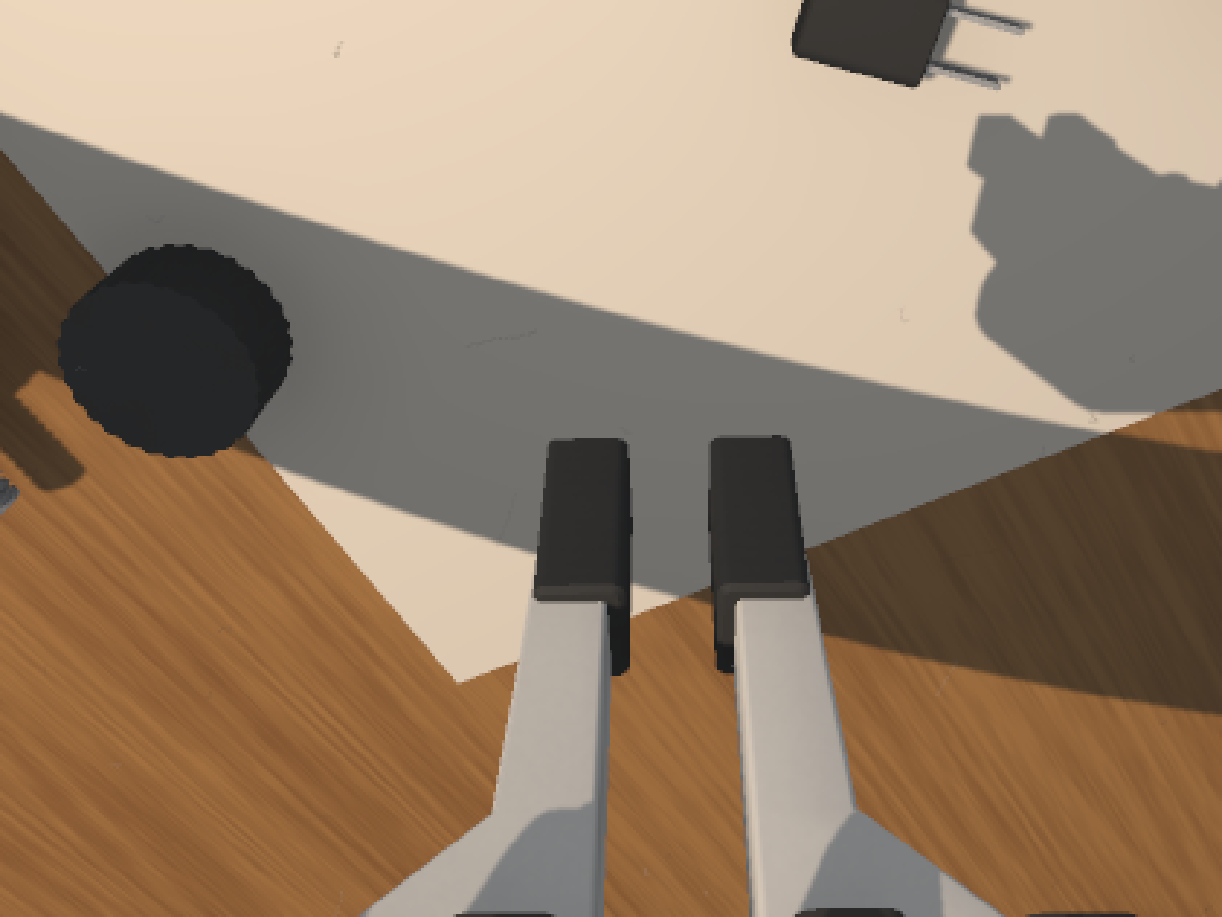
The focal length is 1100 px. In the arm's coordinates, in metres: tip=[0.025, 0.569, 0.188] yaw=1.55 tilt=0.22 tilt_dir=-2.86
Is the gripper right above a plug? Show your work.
Plug: pixel (880, 21)
Where the gripper would land: (713, 43)
Error right in the picture ~ 0.037 m
Error up in the picture ~ 0.009 m
Picture right, in the arm's axes = (cos(yaw), sin(yaw)) = (cos(1.55), sin(1.55)) = (0.021, 1.000)
Picture up, in the arm's axes = (-sin(yaw), cos(yaw)) = (-1.000, 0.021)
Move = error right * picture right + error up * picture up = 0.037 * (0.021, 1.000) + 0.009 * (-1.000, 0.021) = (-0.008, 0.037) m
Goal = tip + move = (0.025, 0.569) + (-0.008, 0.037) = (0.017, 0.606) m
Length of the move = sqrt((-0.008)**2 + 0.037**2) = 0.038 m
Lined up (within 0.02 m)? 0.038 >= 0.02, so no
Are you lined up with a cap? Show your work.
Cap: pixel (175, 349)
Where the gripper would land: (713, 43)
Error right in the picture ~ -0.137 m
Error up in the picture ~ -0.071 m
Picture right, in the arm's axes = (cos(yaw), sin(yaw)) = (cos(1.55), sin(1.55)) = (0.021, 1.000)
Picture up, in the arm's axes = (-sin(yaw), cos(yaw)) = (-1.000, 0.021)
Move = error right * picture right + error up * picture up = -0.137 * (0.021, 1.000) + (-0.071) * (-1.000, 0.021) = (0.068, -0.138) m
Goal = tip + move = (0.025, 0.569) + (0.068, -0.138) = (0.093, 0.431) m
Length of the move = sqrt(0.068**2 + (-0.138)**2) = 0.154 m
Lined up (within 0.02 m)? 0.154 >= 0.02, so no
